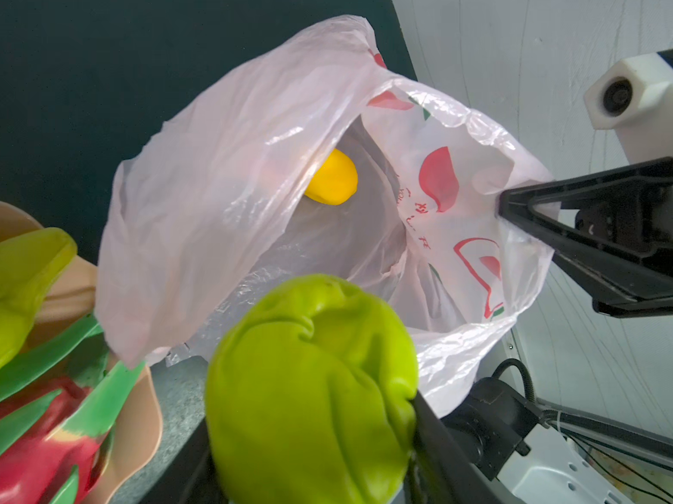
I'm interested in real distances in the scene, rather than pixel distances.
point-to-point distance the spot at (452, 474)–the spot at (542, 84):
53.5 cm
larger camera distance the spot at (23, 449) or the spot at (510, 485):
the spot at (510, 485)
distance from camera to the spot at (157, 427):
20.2 cm
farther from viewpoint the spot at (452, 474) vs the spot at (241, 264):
the spot at (241, 264)
